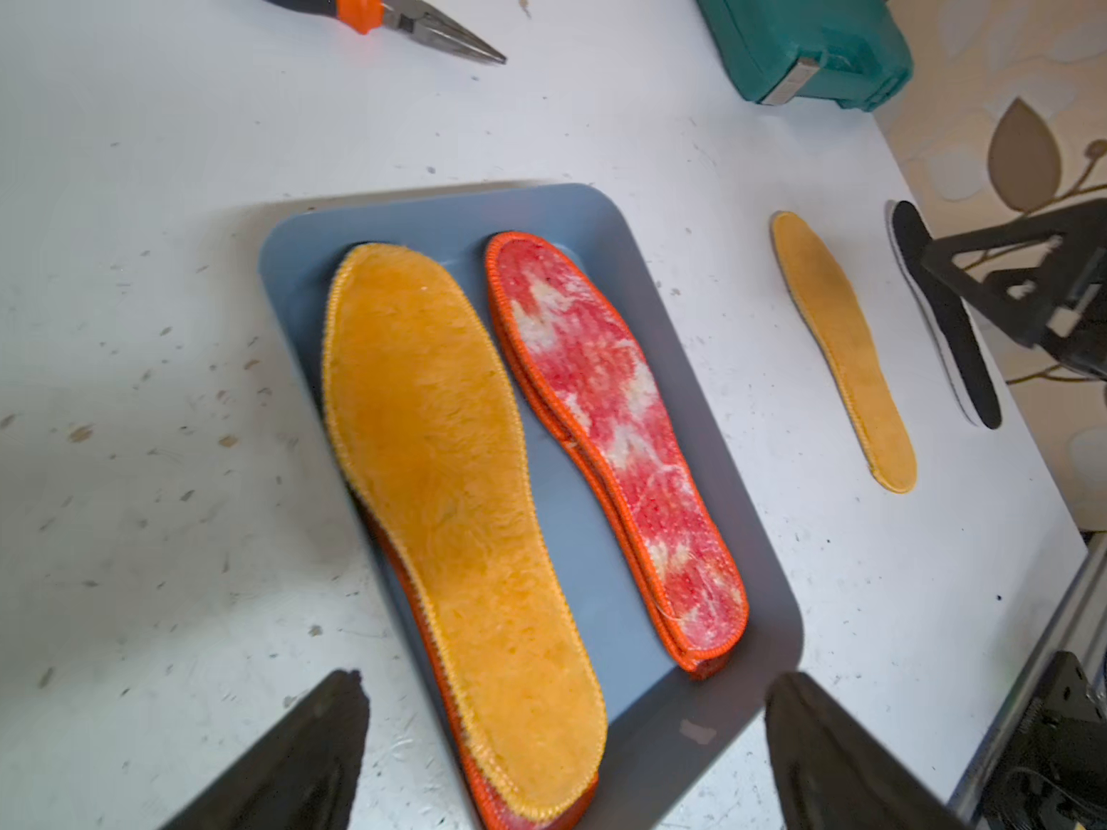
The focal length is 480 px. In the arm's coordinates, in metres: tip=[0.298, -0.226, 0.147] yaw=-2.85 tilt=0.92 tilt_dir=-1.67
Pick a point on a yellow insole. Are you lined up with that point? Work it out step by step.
Yellow insole: pixel (422, 416)
Where the gripper would land, going straight down: (447, 657)
Error right in the picture ≈ -0.019 m
Error up in the picture ≈ 0.088 m
Picture right, in the arm's axes = (cos(yaw), sin(yaw)) = (cos(-2.85), sin(-2.85)) = (-0.958, -0.287)
Picture up, in the arm's axes = (-sin(yaw), cos(yaw)) = (0.287, -0.958)
Move = error right * picture right + error up * picture up = -0.019 * (-0.958, -0.287) + 0.088 * (0.287, -0.958) = (0.043, -0.079) m
Target = tip + move = (0.298, -0.226) + (0.043, -0.079) = (0.341, -0.305) m
Length of the move = sqrt(0.043^2 + (-0.079)^2) = 0.090 m
Lined up (within 0.02 m)? 0.090 >= 0.02, so no
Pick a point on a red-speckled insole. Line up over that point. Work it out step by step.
Red-speckled insole: pixel (569, 345)
Where the gripper would land, going straight down: (447, 657)
Error right in the picture ≈ 0.052 m
Error up in the picture ≈ 0.140 m
Picture right, in the arm's axes = (cos(yaw), sin(yaw)) = (cos(-2.85), sin(-2.85)) = (-0.958, -0.287)
Picture up, in the arm's axes = (-sin(yaw), cos(yaw)) = (0.287, -0.958)
Move = error right * picture right + error up * picture up = 0.052 * (-0.958, -0.287) + 0.140 * (0.287, -0.958) = (-0.010, -0.149) m
Target = tip + move = (0.298, -0.226) + (-0.010, -0.149) = (0.288, -0.375) m
Length of the move = sqrt((-0.010)^2 + (-0.149)^2) = 0.149 m
Lined up to begin with (within 0.02 m)? 0.149 >= 0.02, so no
